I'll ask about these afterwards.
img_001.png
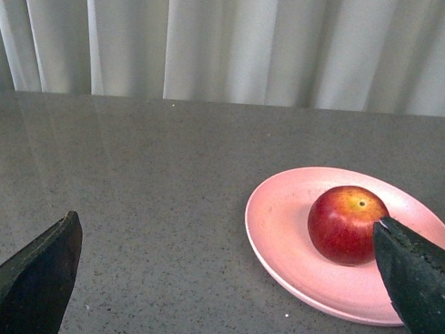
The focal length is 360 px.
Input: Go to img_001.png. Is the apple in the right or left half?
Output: right
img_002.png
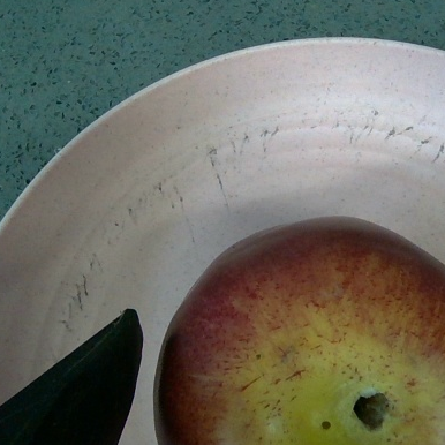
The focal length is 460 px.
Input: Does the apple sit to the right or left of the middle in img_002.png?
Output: right
